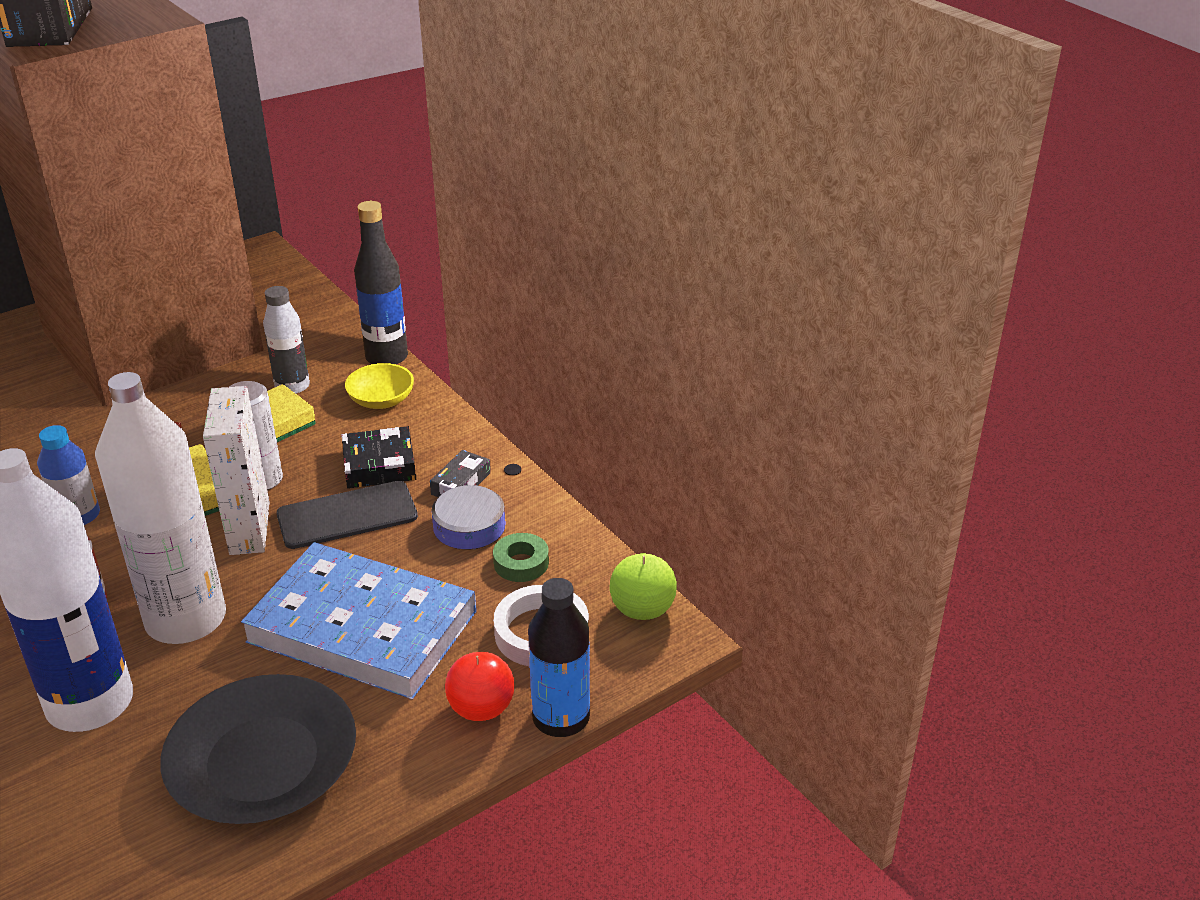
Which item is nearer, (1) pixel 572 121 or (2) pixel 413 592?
(2) pixel 413 592

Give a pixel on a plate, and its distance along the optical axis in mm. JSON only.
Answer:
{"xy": [258, 749], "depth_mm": 1328}

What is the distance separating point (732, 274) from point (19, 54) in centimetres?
88.8

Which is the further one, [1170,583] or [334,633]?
[1170,583]

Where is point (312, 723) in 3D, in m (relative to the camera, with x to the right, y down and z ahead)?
(-0.288, 0.274, 1.350)

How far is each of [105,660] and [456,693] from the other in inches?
13.62

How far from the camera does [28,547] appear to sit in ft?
3.975

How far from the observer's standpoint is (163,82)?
163.3 centimetres

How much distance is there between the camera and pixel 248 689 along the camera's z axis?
4.500 ft

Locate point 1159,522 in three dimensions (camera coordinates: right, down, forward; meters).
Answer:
(1.069, 0.138, 2.578)

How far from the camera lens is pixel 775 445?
5.888ft

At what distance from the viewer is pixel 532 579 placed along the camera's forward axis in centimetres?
152.7

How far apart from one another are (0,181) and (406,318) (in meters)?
1.419

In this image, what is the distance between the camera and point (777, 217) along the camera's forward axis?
5.320ft

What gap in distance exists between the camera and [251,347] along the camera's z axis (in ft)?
6.220

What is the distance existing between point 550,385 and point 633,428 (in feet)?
0.775

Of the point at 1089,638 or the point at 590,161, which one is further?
the point at 1089,638

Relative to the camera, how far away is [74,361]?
6.059 feet
